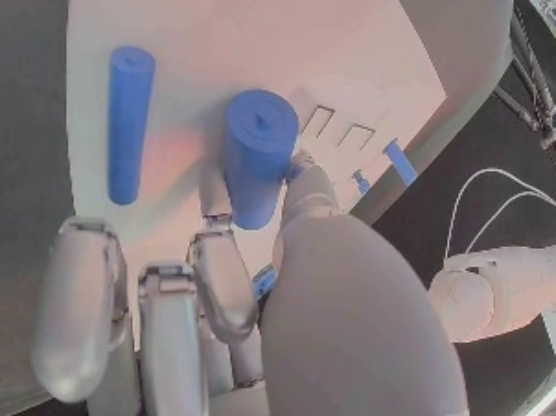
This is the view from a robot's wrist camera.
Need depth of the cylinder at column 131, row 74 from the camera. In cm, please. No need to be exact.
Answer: 6 centimetres
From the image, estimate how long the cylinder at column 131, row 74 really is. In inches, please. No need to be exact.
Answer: 2 inches
